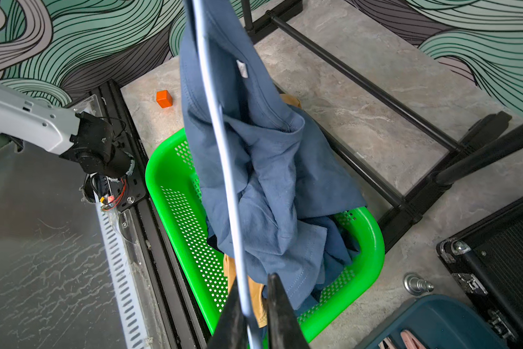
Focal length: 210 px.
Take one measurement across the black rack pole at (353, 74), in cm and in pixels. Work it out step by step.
True size ≈ 56.8 cm
Edges: (266, 12), (460, 151)
Apparent size = √((460 - 266)² + (151 - 12)²) = 239 px
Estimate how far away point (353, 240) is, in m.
0.317
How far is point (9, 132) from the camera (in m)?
0.308
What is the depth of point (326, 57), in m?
0.543
